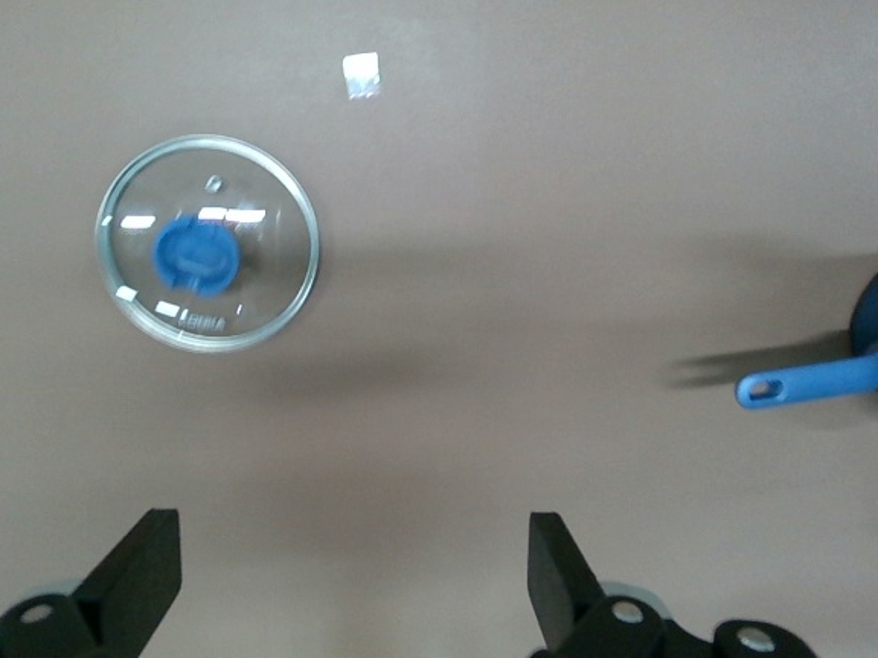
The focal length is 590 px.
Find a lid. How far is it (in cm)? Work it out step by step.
Position in the image: (208, 242)
Edges: (96, 243), (319, 243)
Size in the image = 319 − 96 = 223 px
True size ≈ 17.5 cm
Distance from the camera = focal length × true size / size in the image = 590 × 17.5 / 223 = 46.3 cm
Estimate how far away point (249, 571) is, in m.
0.551
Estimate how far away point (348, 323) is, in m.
0.500
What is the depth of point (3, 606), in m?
0.537
